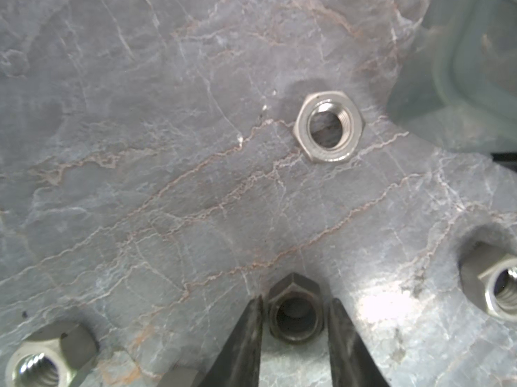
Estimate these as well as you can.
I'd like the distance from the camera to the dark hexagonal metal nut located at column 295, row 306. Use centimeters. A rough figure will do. about 10 cm
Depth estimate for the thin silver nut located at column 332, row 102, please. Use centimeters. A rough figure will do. about 8 cm
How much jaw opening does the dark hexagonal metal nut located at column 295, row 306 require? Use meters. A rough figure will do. about 0.02 m
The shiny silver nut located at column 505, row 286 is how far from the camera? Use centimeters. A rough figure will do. about 10 cm
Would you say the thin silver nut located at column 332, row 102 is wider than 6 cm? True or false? false
